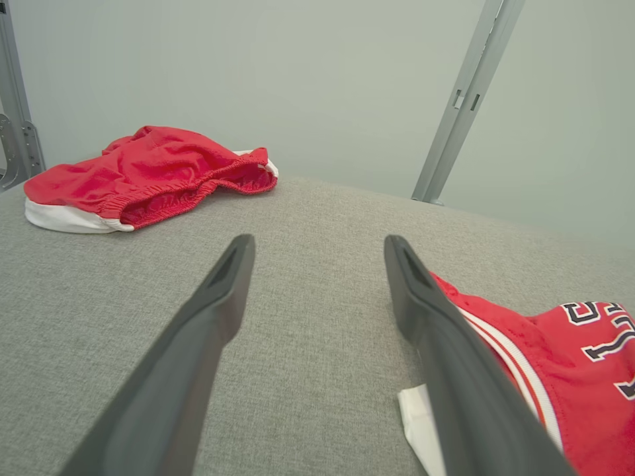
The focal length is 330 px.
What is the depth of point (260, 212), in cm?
34.7
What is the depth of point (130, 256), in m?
0.26
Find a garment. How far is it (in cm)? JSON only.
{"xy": [167, 170], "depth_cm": 35.5}
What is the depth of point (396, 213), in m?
0.40
